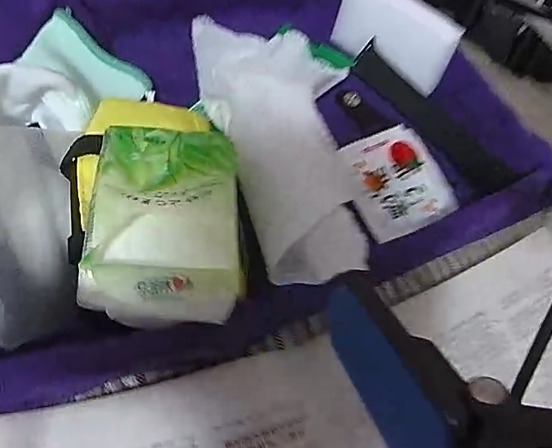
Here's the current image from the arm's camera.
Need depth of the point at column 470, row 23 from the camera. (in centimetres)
Close to 40.1 centimetres.
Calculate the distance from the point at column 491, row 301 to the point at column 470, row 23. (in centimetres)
Estimated: 25.1 centimetres.
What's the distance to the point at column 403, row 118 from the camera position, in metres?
Around 0.324 metres.
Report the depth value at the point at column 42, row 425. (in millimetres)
About 181 millimetres.
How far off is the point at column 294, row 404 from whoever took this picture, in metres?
The point at column 294, row 404 sits about 0.217 metres away.
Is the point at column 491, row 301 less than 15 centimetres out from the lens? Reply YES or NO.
NO
